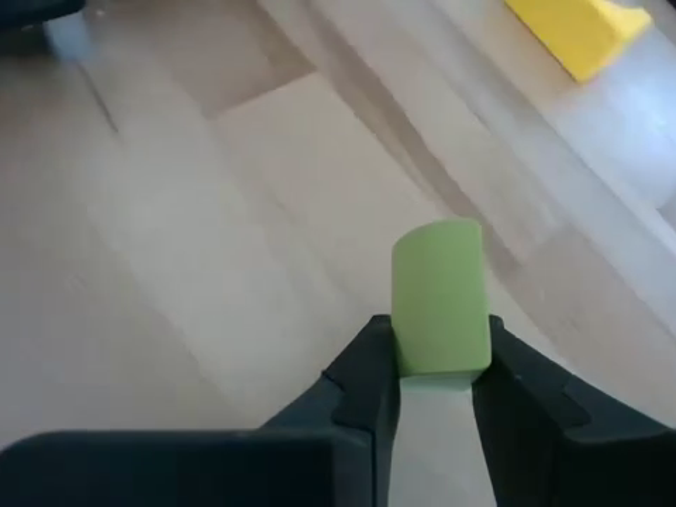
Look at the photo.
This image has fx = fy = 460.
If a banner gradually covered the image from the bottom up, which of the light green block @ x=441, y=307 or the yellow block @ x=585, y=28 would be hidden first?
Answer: the light green block
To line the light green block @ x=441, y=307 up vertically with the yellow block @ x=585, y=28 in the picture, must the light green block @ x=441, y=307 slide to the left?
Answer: no
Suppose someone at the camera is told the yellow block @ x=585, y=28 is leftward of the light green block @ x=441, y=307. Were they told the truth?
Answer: no
